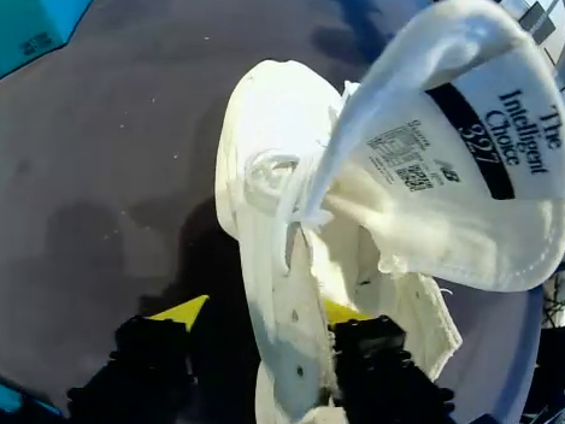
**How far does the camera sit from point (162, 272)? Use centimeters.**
about 15.8 centimeters

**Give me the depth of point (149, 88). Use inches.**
about 7.3 inches

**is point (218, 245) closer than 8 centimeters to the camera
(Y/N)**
N

